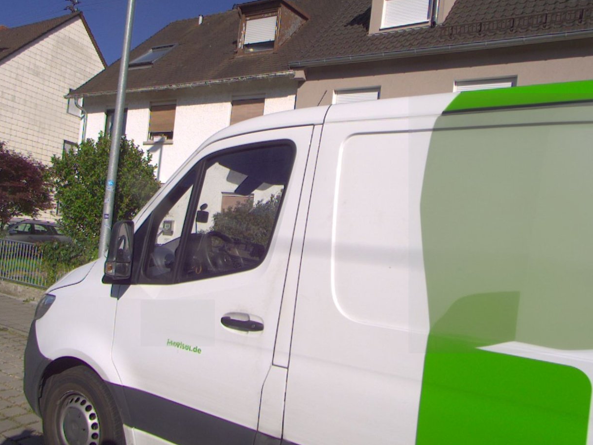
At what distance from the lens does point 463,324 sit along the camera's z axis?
72.4 inches

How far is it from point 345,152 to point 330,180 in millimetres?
136

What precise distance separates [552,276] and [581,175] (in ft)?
1.14

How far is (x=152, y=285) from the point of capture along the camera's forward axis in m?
2.57

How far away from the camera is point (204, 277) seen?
250cm

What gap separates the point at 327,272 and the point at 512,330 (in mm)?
736

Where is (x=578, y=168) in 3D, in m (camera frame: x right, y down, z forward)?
(0.97, -0.18, 1.78)

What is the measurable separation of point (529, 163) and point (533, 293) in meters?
0.45

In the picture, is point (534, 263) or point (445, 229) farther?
point (534, 263)

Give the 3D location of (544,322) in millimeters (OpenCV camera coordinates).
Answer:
(845, 332, 1708)

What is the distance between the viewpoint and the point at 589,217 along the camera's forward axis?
1.74m

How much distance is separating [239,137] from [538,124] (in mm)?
1325

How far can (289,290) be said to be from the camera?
2178mm

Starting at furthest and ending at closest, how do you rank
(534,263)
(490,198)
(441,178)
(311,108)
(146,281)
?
1. (146,281)
2. (311,108)
3. (534,263)
4. (441,178)
5. (490,198)

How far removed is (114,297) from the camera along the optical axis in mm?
2667

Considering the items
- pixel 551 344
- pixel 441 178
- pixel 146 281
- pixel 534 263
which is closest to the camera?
pixel 551 344

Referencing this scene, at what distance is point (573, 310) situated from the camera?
170 cm

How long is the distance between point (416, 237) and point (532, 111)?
1.96 ft

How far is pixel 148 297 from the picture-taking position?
2538mm

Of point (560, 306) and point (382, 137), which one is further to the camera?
point (382, 137)

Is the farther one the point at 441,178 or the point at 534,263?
the point at 534,263

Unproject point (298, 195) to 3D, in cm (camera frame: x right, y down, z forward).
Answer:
(1, -12, 226)

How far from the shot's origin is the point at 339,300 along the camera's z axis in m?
2.06
